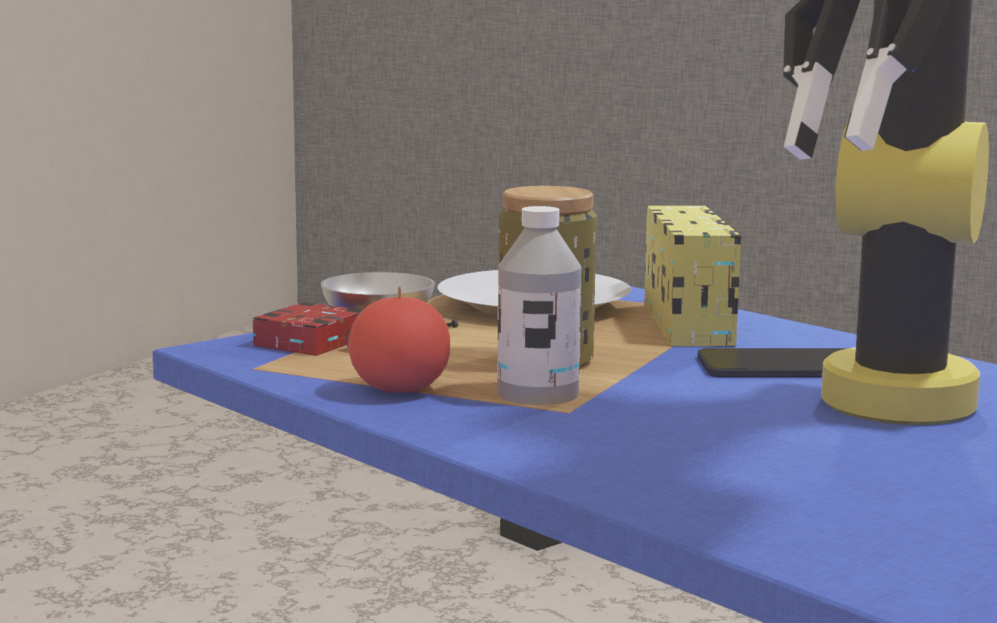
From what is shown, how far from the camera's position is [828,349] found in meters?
1.40

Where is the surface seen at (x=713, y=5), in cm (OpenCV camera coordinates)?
(68.6, -97.6, 489.1)

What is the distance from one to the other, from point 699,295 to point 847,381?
9.55 inches

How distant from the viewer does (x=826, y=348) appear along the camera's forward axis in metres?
1.40

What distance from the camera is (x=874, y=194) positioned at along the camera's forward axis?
1.18 metres

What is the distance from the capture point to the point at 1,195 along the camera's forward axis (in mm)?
4491

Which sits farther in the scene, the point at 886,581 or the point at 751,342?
the point at 751,342

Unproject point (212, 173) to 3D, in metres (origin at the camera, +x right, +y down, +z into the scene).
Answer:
(-0.996, -0.481, 5.343)

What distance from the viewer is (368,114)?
5.58 meters

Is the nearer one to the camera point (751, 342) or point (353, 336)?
point (353, 336)

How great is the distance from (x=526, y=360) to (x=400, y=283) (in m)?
0.36

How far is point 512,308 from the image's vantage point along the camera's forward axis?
122.7cm

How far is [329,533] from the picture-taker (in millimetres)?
3556

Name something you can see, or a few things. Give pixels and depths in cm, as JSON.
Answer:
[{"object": "box", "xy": [304, 328], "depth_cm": 138.8}, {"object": "phone", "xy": [764, 362], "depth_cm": 134.6}]

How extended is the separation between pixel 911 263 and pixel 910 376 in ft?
0.29

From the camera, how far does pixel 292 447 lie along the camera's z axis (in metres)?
4.19

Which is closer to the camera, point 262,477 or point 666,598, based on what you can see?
point 666,598

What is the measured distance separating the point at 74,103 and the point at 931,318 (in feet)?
12.90
